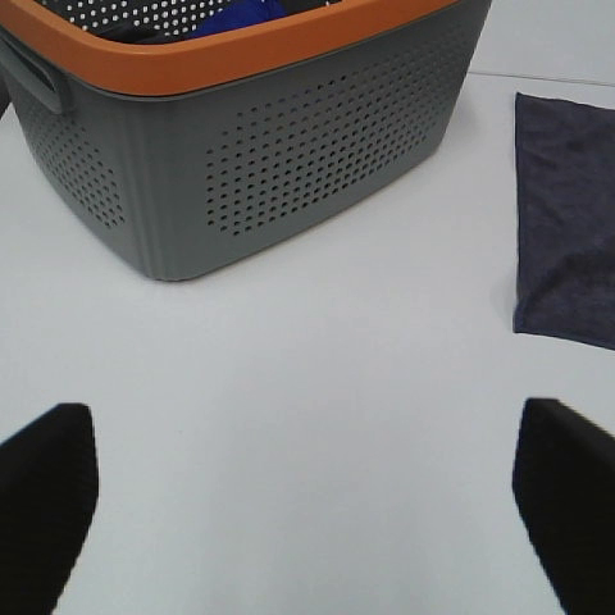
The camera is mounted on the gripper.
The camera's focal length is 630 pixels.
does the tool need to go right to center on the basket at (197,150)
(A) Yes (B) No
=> (B)
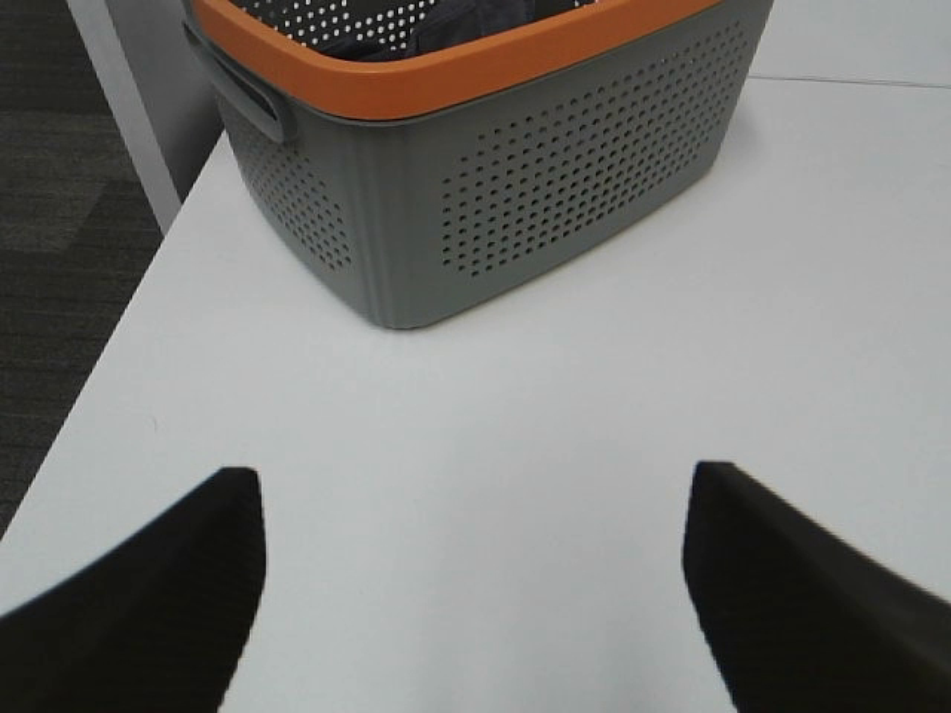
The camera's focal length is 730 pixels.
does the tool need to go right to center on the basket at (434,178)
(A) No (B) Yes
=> (A)
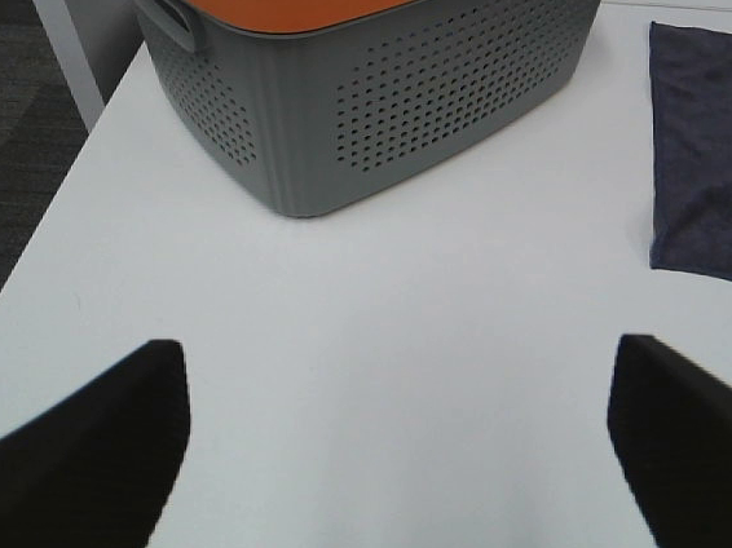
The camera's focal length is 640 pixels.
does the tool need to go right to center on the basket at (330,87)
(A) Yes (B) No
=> (B)
